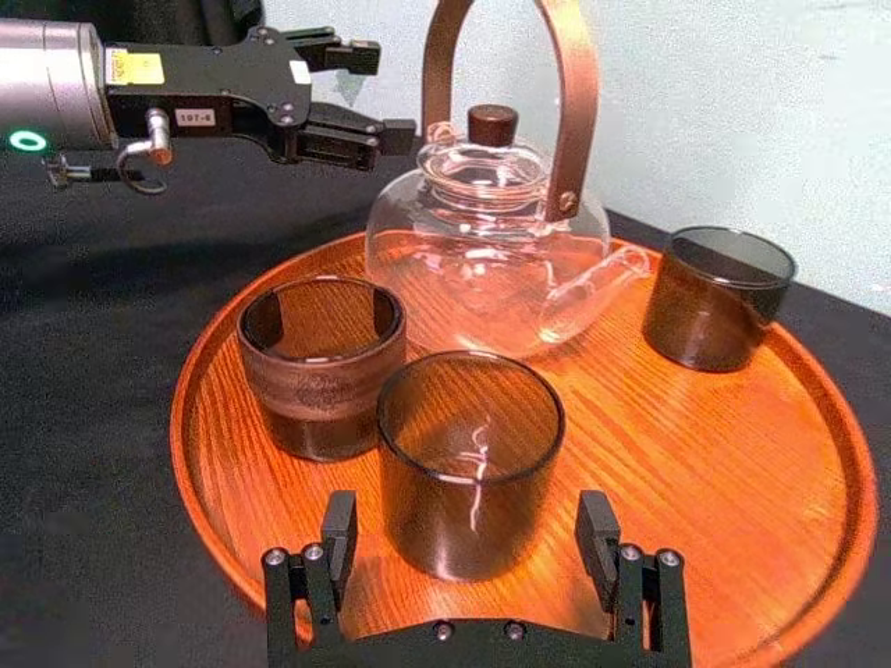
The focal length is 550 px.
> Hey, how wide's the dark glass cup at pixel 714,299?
6.2 cm
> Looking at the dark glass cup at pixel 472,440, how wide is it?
5.6 cm
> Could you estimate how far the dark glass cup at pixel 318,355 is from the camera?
28.0 cm
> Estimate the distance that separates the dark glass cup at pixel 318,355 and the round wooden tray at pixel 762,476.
21.9 cm
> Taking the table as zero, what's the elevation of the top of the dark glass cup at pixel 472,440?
6.4 cm
